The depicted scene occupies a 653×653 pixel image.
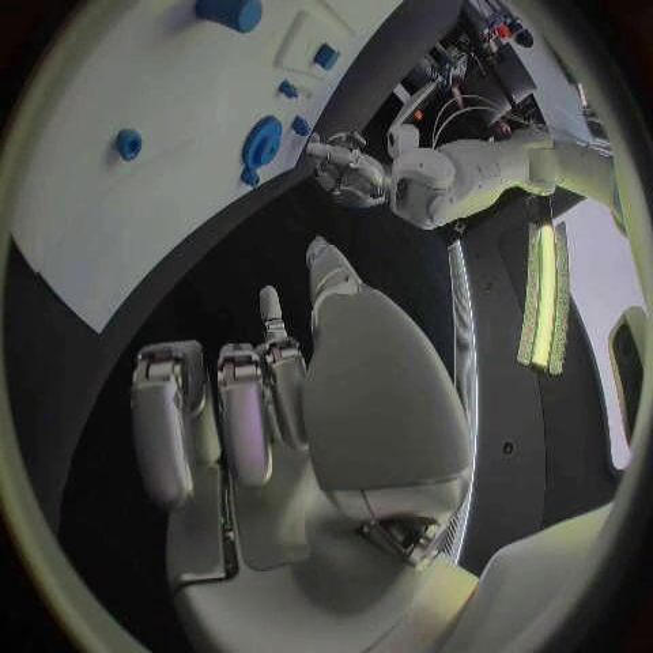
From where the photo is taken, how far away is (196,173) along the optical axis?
132mm

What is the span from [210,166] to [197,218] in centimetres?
6.1

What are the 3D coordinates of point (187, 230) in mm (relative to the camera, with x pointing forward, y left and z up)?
(177, 164, 94)

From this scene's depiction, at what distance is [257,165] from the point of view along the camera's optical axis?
0.634 feet

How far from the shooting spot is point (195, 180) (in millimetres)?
137

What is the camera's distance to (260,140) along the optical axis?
6.56 inches

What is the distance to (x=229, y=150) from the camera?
149 millimetres

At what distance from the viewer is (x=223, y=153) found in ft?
0.475

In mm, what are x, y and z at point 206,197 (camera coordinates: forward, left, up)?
(172, 137, 122)

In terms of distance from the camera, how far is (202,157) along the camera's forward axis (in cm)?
12.3

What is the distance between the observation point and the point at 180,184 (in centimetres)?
12.2

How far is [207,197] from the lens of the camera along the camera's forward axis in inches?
6.84

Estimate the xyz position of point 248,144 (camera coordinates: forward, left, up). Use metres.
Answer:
(0.162, 0.085, 0.168)
